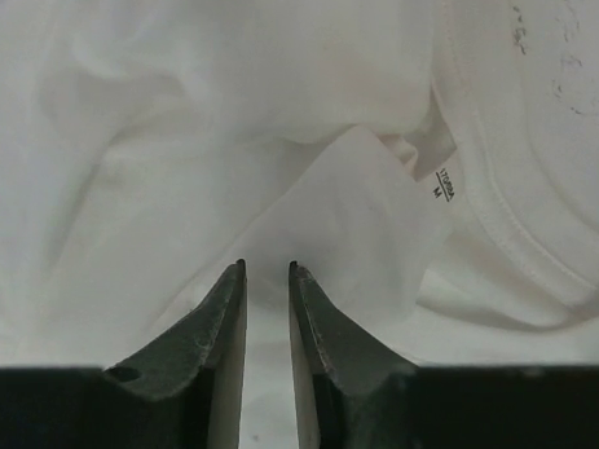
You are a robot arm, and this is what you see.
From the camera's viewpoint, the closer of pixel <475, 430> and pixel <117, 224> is pixel <475, 430>.
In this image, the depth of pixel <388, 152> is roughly 0.161 m.
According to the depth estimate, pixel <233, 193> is 0.166 m from the camera.
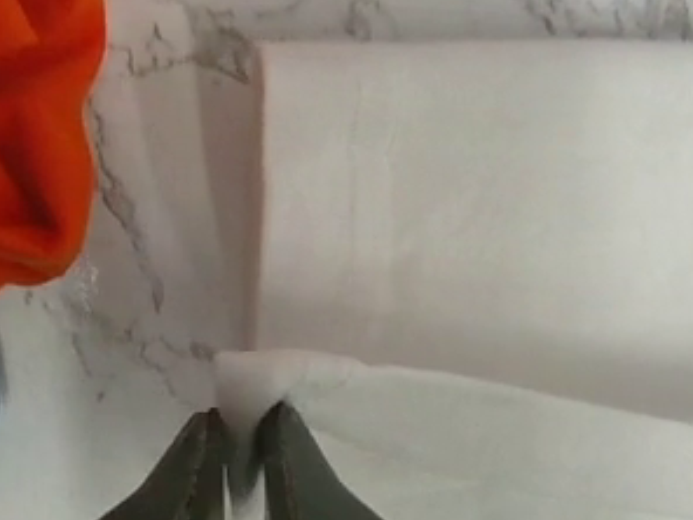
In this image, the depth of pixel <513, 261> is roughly 0.163 m.
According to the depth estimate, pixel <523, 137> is 0.161 m from the camera.
